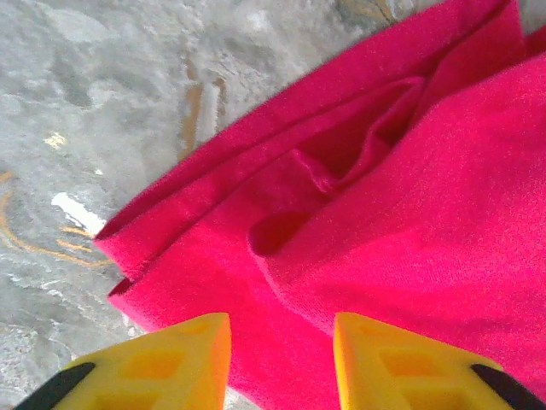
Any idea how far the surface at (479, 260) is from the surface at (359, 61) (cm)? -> Roughly 8.1 cm
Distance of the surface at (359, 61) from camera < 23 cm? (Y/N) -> Y
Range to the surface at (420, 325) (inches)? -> Roughly 5.1 in
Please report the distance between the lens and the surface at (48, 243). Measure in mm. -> Roughly 121 mm
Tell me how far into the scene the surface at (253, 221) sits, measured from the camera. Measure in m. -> Roughly 0.121 m
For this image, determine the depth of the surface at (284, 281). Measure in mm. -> Roughly 108 mm
